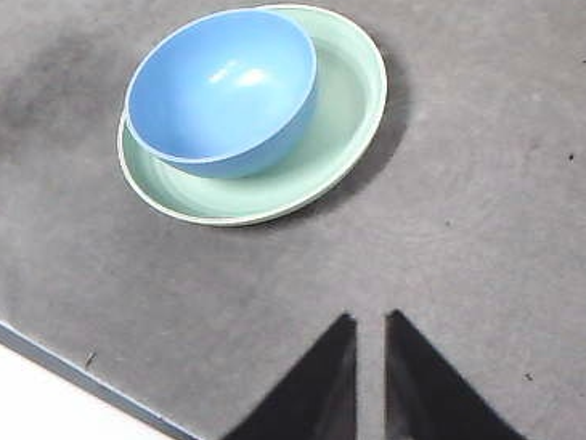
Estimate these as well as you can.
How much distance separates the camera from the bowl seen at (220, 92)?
About 54.3 cm
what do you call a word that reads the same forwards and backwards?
It's called a palindrome.
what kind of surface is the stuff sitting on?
a flat, mottled grey tabletop
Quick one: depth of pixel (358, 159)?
About 49.5 cm
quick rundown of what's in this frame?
A blue bowl sits tilted on a pale green plate on a grey surface, with two dark gripper fingers at the bottom edge.
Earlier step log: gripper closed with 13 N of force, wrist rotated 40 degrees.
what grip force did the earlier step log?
The earlier step logged a grip force of 13 N.
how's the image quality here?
a bit soft and grainy, evenly lit
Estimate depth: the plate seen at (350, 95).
About 51.2 cm
